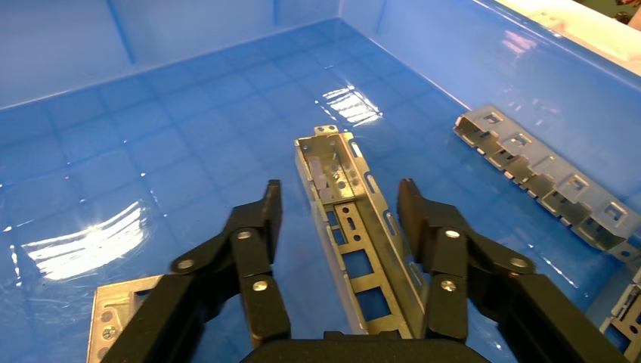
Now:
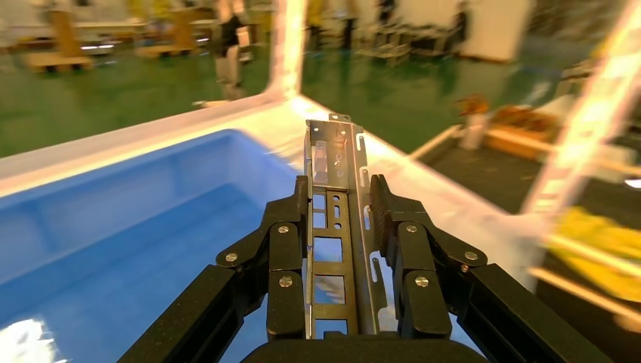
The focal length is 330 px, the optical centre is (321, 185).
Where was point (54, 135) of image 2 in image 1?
hidden
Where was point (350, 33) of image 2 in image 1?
out of view
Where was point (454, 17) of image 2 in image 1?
out of view
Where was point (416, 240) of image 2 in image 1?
on the gripper
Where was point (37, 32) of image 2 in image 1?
out of view
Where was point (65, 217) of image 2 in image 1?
[145, 23]
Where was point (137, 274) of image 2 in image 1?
[228, 107]
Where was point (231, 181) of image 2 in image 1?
[340, 23]
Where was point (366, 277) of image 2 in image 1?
moved
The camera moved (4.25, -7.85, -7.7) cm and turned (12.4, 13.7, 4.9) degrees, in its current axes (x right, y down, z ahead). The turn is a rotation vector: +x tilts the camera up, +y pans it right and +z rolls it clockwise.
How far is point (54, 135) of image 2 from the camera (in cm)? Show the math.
Match in image 1: hidden, so can't triangulate
Estimated depth ≈ 229.9 cm
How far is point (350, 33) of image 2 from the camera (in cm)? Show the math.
Match in image 1: out of view, so can't triangulate
Estimated depth ≈ 499.9 cm
